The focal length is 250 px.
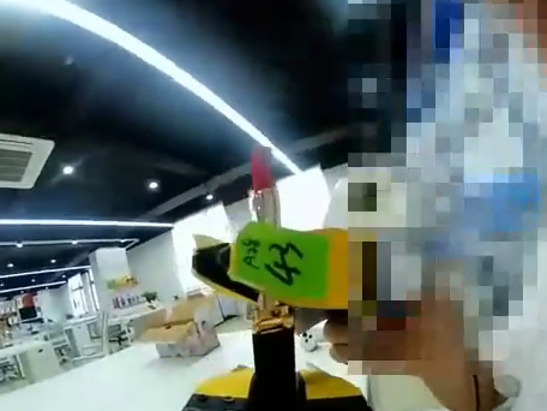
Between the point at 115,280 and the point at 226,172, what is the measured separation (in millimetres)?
3315

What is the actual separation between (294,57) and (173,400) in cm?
303.4

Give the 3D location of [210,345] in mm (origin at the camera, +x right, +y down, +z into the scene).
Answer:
(-236, 503, 802)

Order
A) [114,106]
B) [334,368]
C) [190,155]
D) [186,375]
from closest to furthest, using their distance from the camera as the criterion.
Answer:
[334,368], [186,375], [114,106], [190,155]

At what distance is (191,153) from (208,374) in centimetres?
379.1

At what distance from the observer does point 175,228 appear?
6579mm

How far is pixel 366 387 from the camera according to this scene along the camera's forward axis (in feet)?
1.09

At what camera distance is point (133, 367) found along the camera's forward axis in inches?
28.35

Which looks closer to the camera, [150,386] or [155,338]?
[150,386]

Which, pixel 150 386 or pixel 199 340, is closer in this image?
pixel 150 386

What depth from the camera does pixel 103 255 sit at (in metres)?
4.63

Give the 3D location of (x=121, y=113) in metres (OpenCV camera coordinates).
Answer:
(-1.729, -1.134, 2.417)

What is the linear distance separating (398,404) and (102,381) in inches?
36.18

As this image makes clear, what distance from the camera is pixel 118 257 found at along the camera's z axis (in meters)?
4.92

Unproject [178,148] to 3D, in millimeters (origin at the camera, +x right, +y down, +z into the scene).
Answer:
(-1456, -917, 3657)

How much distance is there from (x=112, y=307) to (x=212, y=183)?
10.877 feet

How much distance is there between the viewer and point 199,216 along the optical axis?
21.287ft

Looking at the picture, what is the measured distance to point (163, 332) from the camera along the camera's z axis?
2.514ft

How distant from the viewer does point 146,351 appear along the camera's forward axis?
0.94 metres

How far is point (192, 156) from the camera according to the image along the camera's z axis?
404.3 cm

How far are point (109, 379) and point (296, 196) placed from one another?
206.21 inches

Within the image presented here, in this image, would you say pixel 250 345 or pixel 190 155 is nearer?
pixel 250 345

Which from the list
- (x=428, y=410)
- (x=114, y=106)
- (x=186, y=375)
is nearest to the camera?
(x=428, y=410)
